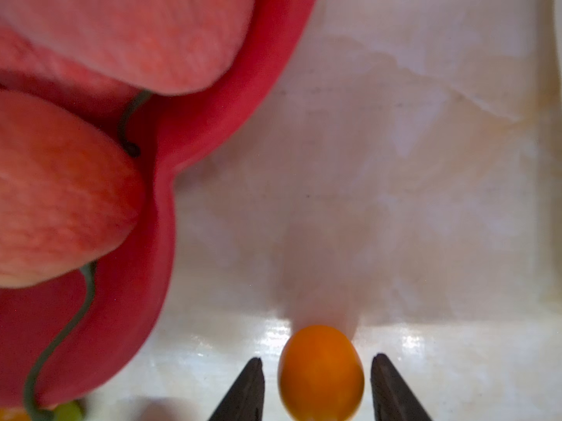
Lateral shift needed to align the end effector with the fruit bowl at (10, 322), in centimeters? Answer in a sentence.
The left/right gap between the gripper fingers and the fruit bowl at (10, 322) measures 8.5 cm to the left.
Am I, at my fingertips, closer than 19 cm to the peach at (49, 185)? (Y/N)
Y
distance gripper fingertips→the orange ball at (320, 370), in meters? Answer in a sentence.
From the fingertips, the distance to the orange ball at (320, 370) comes to 0.008 m.
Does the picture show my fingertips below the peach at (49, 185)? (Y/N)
Y.
